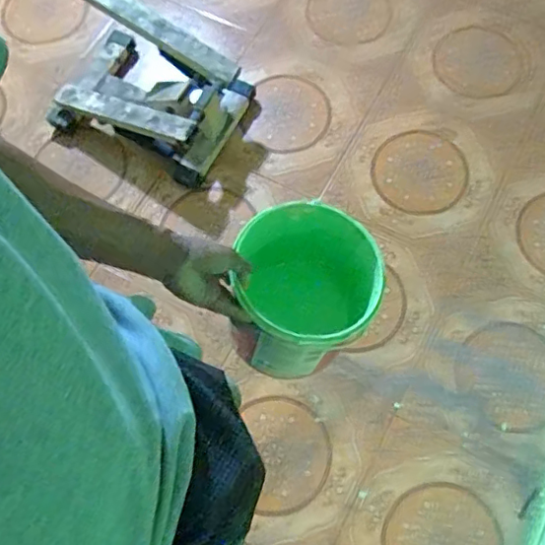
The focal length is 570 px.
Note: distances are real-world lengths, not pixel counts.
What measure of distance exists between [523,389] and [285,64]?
109.1cm

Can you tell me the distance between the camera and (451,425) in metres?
1.243

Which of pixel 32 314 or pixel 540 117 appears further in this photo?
pixel 540 117

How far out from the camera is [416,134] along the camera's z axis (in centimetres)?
152.7

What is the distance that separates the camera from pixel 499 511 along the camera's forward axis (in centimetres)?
117.2

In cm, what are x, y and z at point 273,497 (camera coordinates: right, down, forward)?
(0.2, 48.6, 122.6)

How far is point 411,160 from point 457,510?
867 millimetres

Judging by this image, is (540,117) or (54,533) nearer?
(54,533)

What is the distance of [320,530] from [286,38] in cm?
132.8

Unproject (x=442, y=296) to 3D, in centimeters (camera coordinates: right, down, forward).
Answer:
(41.4, 5.7, 136.9)

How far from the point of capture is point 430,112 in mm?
1555

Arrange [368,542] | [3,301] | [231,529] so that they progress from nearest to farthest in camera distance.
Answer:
[3,301] < [231,529] < [368,542]

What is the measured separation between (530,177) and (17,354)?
56.91 inches

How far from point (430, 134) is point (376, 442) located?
2.683 feet

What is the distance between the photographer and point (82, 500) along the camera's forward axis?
315 millimetres

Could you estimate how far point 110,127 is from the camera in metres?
1.594

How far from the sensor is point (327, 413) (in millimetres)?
1286

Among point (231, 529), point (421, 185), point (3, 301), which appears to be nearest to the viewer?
point (3, 301)

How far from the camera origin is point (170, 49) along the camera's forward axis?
151.5 cm

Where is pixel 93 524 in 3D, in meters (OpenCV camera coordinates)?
(-0.100, 0.141, 0.321)

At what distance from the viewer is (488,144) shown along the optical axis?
149.6 cm

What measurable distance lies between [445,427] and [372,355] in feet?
0.747

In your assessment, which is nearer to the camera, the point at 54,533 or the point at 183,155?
the point at 54,533
